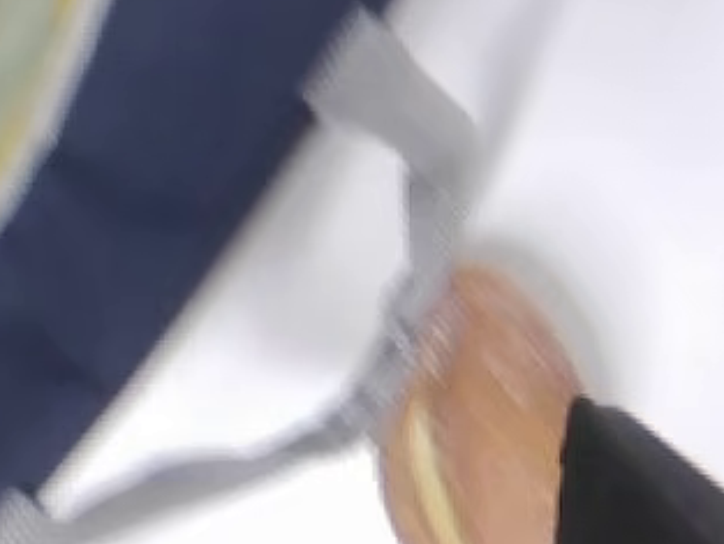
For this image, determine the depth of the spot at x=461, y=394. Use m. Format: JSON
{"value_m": 0.318}
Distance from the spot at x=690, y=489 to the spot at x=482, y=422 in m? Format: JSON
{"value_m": 0.212}
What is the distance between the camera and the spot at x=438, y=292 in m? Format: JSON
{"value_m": 0.340}
